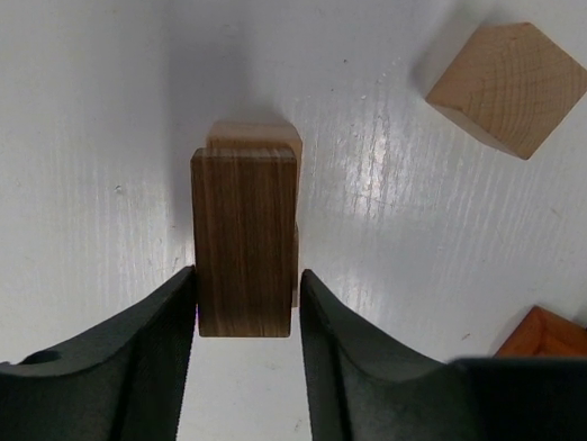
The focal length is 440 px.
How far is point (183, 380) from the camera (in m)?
0.122
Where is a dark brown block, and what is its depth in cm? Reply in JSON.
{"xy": [244, 239], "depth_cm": 13.2}
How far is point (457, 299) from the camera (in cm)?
19.1
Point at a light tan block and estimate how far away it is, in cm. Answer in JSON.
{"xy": [255, 133], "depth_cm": 14.2}
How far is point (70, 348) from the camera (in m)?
0.081
